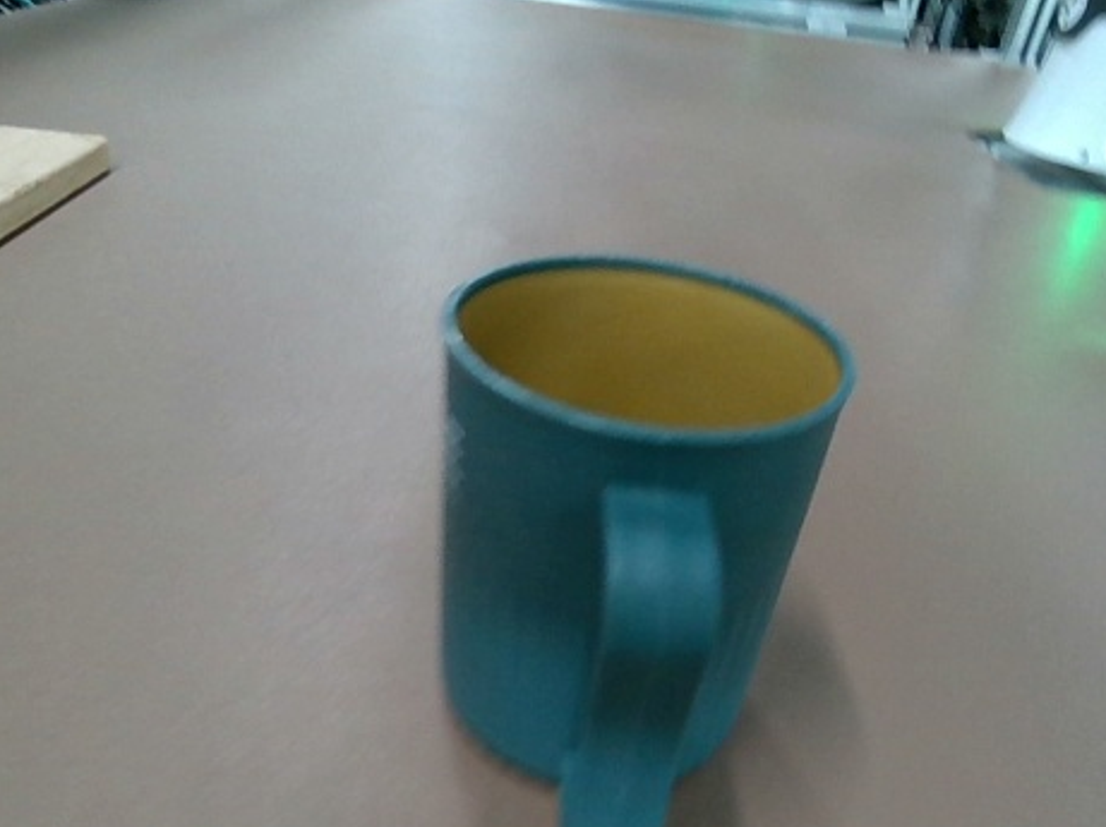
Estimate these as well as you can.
the cup breadth: 0.070m
length of the cup: 0.120m
camera depth of the cup: 0.226m
